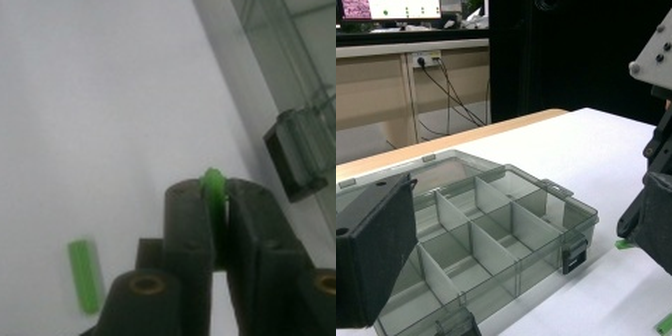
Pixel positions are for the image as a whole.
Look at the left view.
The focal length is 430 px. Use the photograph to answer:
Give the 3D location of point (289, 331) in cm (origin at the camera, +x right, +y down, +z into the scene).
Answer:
(2.0, 2.7, 7.0)

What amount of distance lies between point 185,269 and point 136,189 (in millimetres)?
90

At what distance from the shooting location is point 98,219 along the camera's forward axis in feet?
0.509

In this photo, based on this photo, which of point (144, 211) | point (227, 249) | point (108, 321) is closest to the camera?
point (108, 321)

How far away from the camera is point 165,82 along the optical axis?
168 millimetres

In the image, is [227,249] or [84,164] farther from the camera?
[84,164]

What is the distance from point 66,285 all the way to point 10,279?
0.020m

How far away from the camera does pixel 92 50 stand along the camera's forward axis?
17.2 cm

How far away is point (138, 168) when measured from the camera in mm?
160

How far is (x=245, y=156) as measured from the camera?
16.1 centimetres

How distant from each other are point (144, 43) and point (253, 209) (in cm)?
11.2

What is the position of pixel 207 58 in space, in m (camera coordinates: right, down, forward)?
(0.016, -0.043, 0.171)

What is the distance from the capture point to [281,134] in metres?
0.139

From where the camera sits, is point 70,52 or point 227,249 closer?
point 227,249

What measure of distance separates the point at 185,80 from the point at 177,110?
0.041 ft

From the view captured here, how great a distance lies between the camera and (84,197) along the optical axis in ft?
0.516

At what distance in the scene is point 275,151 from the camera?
0.152 m

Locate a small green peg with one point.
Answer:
(211, 184)
